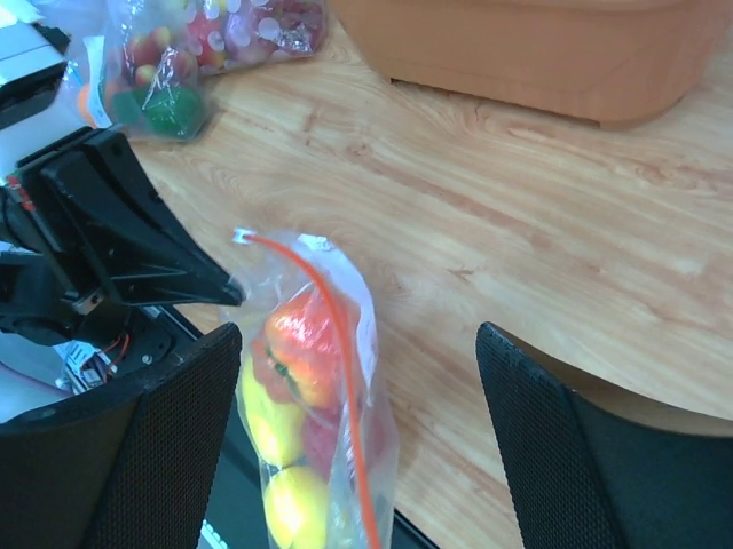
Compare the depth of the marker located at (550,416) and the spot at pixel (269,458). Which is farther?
not in frame
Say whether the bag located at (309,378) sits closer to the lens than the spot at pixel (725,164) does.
yes
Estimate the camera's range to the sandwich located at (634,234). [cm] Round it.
no sandwich visible
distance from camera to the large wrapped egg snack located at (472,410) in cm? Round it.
not in frame
